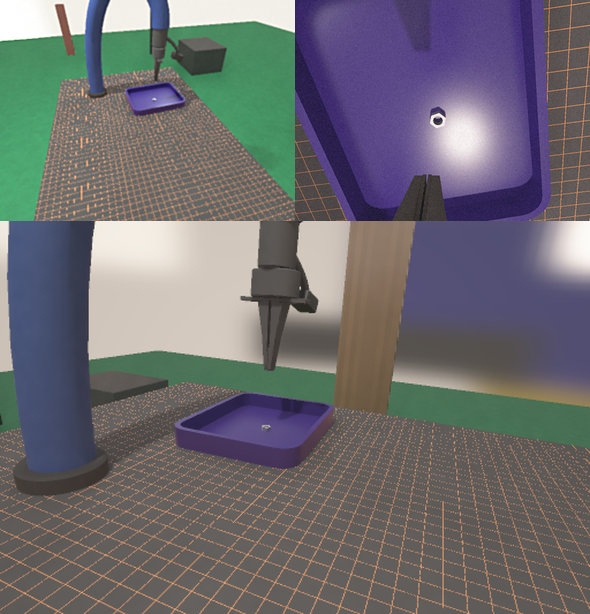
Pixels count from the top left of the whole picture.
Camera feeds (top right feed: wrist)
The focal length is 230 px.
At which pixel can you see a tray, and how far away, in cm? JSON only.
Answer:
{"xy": [409, 74], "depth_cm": 19.3}

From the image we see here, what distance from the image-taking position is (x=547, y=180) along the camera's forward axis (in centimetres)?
20.0

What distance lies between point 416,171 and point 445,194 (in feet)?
0.136

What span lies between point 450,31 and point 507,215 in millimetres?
180

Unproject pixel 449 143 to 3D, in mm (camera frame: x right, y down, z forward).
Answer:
(7, 32, 217)

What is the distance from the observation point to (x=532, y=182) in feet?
0.753

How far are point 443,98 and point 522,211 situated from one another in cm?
13.5

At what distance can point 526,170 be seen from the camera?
0.743 feet

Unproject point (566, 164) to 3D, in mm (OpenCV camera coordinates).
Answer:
(127, 56, 227)

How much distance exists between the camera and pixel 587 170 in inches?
9.03

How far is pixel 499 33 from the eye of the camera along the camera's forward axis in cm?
17.9

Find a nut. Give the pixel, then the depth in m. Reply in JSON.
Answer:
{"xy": [438, 123], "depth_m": 0.205}

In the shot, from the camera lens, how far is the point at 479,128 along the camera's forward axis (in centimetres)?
21.0

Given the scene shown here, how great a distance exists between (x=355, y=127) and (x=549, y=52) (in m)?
0.184

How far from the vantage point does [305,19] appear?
17.8 centimetres

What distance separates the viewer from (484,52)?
185 mm
